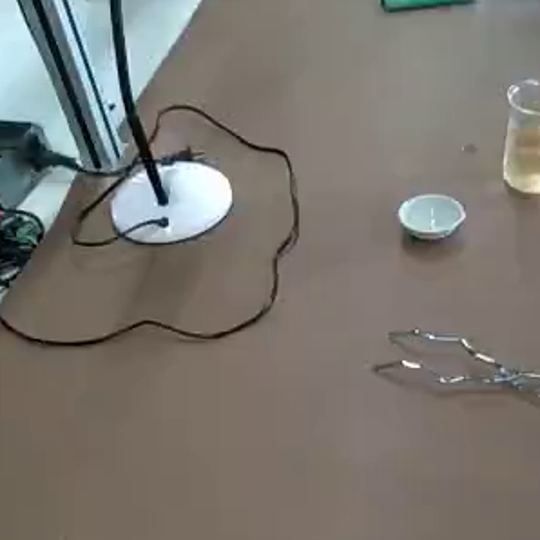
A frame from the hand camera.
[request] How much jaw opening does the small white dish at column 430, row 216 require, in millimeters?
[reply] 67 mm
